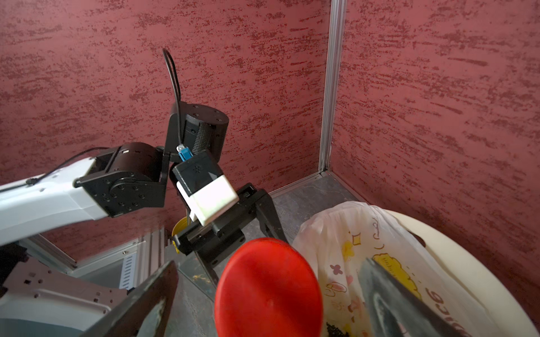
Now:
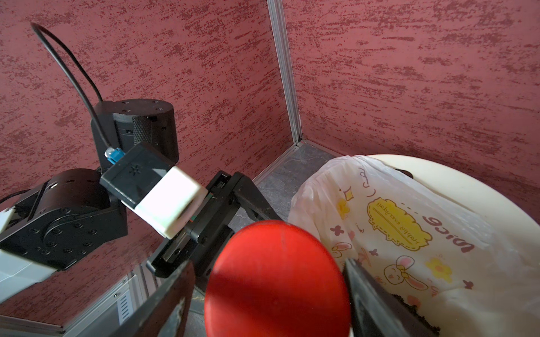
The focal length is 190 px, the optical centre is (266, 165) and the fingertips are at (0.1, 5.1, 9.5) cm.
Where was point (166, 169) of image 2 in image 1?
[216, 175]
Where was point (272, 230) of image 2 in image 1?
[279, 249]
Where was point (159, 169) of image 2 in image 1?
[212, 174]
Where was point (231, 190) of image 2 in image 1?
[253, 202]
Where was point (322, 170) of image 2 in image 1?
[337, 208]
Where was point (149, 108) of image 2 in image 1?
[212, 117]
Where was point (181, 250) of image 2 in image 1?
[201, 236]
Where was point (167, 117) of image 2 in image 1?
[222, 127]
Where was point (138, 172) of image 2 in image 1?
[198, 171]
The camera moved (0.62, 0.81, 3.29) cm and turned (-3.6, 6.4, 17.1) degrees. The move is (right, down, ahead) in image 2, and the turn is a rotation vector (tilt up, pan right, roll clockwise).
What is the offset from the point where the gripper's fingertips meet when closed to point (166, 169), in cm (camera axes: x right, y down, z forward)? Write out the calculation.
In image 1: (216, 175)
Lens distortion: small
Without the rotation = (216, 175) rotated by (3.6, -6.4, -17.1) degrees = (197, 181)
Shift in x = 197 − 166 = 31 px
Pixels from centre = 197 − 266 = -69 px
Depth = (focal length × move right − pixels from centre × move ahead) ÷ shift = (190 × 0.62 − (-69) × 3.29) ÷ 31 = (117.8 − (-227.01)) ÷ 31 = 344.81 ÷ 31 = 11.1 cm
Right of the camera = (x − centre x) × depth ÷ focal length = (166 − 266) × 11.1 ÷ 190 = -5.8 cm
Down from the camera = (y − centre y) × depth ÷ focal length = (169 − 165) × 11.1 ÷ 190 = 0.2 cm
From the fingertips = (right, down, depth) − fingertips = (-5.8, 0.2, 11.1) − (0.1, 5.1, 9.5) = (-5.9, -4.9, 1.6) cm
Is that point where the fingertips would close? no
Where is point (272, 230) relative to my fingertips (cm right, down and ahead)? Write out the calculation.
In image 1: (279, 249)
Lens distortion: small, but non-square pixels can throw off triangulation
Depth by eye ≈ 9.1 cm
Right of the camera ≈ 0.3 cm
Down from the camera ≈ 2.9 cm
From the fingertips = (right, down, depth) − fingertips = (0.3, 2.9, 9.1) − (0.1, 5.1, 9.5) = (0.2, -2.2, -0.4) cm
Is that point where the fingertips would close? no
